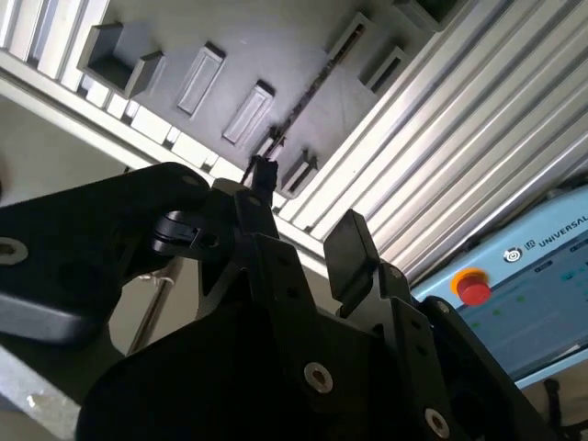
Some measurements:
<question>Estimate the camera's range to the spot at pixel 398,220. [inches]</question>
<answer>14.5 in</answer>
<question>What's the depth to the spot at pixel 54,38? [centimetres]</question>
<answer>28.2 cm</answer>
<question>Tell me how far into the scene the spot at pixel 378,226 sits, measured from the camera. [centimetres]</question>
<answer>37.3 cm</answer>
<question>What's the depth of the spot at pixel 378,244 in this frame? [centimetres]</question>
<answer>38.5 cm</answer>
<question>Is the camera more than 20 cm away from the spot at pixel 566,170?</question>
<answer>Yes</answer>
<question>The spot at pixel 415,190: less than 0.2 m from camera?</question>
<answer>No</answer>
